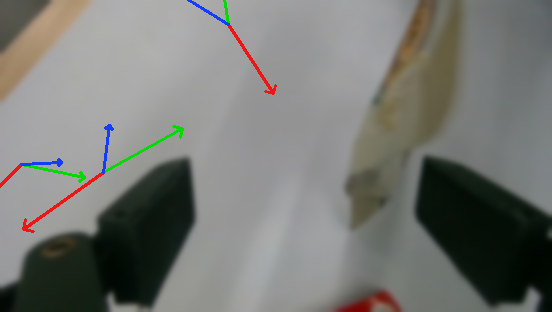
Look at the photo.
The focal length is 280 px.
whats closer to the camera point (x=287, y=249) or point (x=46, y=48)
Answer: point (x=287, y=249)
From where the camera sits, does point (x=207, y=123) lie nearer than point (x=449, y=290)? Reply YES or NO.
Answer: NO
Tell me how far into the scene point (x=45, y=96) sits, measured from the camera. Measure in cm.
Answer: about 28.5 cm
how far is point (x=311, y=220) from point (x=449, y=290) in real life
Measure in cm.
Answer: about 10.0 cm
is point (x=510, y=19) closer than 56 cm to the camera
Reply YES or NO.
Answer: YES
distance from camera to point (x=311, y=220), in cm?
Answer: about 21.2 cm
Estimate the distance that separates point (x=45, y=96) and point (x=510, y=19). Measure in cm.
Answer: about 46.4 cm
